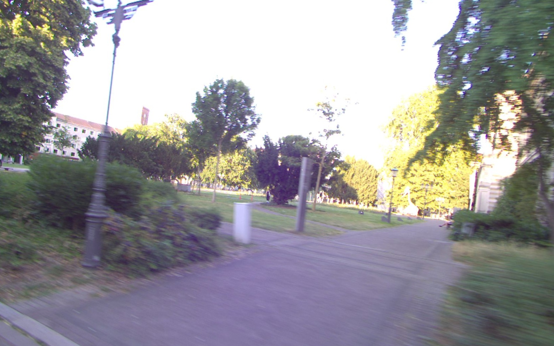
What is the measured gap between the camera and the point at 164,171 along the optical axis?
1390 inches

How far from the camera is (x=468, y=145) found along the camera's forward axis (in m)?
13.2

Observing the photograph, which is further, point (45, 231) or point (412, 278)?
point (412, 278)

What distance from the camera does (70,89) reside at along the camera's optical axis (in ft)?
80.2

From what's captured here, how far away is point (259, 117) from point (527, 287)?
63.0ft

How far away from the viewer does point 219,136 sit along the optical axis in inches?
821

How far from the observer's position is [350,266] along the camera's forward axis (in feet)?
22.4

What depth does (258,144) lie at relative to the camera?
29072mm

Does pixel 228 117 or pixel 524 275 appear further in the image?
pixel 228 117

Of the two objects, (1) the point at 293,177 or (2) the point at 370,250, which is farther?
(1) the point at 293,177

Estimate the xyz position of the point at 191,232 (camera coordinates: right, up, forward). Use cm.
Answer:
(-152, -102, 614)

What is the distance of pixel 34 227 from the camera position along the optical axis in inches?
226

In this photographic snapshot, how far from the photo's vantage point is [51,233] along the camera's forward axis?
18.0 feet

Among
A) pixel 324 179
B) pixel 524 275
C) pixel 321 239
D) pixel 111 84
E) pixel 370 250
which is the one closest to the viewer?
pixel 524 275

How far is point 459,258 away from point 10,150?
2557cm

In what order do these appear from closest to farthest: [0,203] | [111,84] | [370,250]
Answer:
[111,84] → [0,203] → [370,250]

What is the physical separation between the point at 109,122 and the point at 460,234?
581 inches

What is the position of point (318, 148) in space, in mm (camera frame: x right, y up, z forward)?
(2866, 1614, 24554)

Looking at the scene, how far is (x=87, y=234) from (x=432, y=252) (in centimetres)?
906

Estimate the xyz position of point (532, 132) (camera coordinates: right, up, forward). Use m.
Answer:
(7.73, 1.16, 11.09)

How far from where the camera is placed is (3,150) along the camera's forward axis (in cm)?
2199

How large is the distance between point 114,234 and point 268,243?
4.25 metres

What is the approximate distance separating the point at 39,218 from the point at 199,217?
310 centimetres
